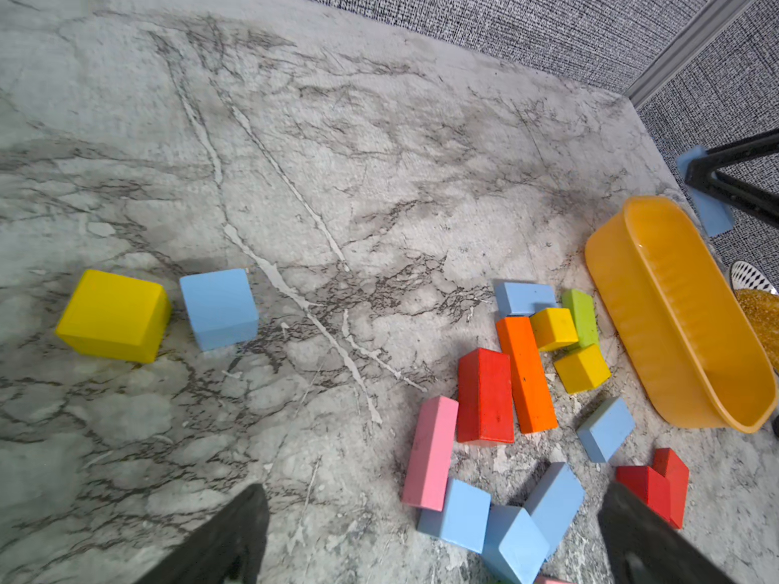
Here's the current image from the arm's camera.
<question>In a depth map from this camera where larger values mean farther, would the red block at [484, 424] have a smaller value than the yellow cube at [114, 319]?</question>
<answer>No</answer>
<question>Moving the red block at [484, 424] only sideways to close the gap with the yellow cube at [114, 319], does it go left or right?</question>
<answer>Left</answer>
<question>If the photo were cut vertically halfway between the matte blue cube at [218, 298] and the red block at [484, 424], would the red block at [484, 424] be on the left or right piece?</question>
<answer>Right</answer>
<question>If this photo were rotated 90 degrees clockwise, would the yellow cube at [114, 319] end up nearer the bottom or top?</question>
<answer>Top</answer>
